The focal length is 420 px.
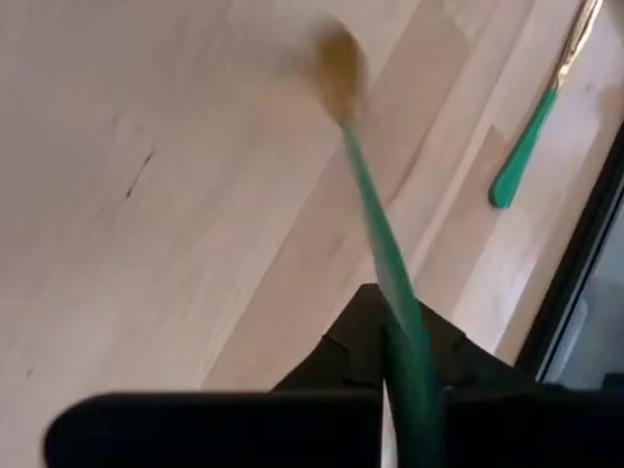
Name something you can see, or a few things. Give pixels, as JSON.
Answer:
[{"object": "spoon", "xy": [384, 239]}]

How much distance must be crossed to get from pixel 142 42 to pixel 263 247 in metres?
0.104

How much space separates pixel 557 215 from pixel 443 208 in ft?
0.443

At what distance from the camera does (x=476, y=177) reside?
284 mm

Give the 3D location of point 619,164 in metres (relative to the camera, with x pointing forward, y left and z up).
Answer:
(0.353, -0.272, 0.062)

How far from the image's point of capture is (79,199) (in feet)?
0.563

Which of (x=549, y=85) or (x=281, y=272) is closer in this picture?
(x=281, y=272)

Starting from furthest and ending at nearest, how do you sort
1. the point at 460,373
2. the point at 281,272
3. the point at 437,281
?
the point at 437,281
the point at 281,272
the point at 460,373

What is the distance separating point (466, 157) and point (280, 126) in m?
0.137

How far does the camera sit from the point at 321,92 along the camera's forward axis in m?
0.217

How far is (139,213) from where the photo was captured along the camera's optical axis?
7.22 inches

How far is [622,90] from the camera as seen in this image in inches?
14.22

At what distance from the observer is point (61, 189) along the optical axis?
0.168 m

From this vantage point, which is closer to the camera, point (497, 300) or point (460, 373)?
point (460, 373)

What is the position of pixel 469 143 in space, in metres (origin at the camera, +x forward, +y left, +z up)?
(0.275, -0.106, 0.061)

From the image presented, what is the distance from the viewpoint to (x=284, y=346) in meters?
0.228

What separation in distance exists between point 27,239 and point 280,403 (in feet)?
0.553

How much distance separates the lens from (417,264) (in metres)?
0.268
